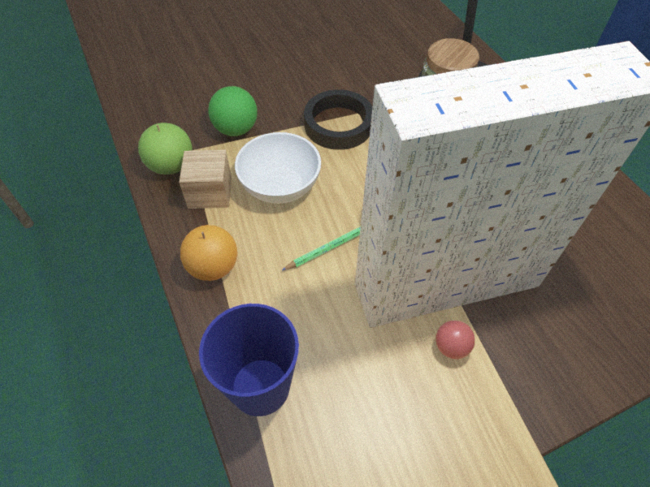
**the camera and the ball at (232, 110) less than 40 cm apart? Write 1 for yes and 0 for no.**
0

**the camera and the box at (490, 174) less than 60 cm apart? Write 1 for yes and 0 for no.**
1

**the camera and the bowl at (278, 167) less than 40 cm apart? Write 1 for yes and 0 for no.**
0

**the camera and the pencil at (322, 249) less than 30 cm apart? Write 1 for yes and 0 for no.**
0

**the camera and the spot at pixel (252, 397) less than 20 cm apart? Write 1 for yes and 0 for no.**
0

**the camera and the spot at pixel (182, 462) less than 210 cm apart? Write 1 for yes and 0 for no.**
1

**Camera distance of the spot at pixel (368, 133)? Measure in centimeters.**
72.9

